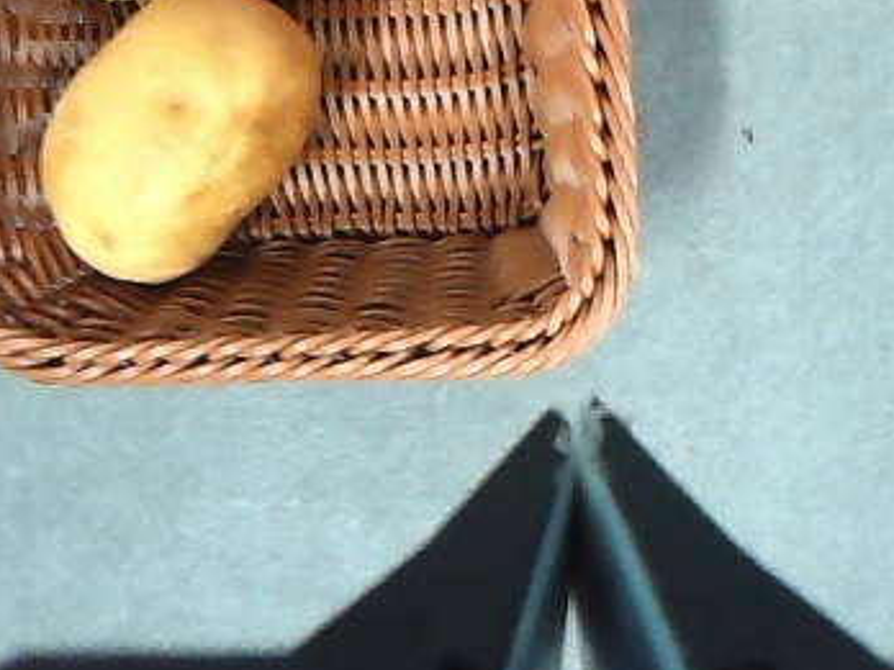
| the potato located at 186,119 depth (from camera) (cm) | 30.0 |
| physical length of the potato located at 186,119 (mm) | 86 |
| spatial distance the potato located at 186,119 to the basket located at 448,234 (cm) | 9.0 |
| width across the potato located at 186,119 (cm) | 5.6 |
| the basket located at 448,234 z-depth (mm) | 359 |
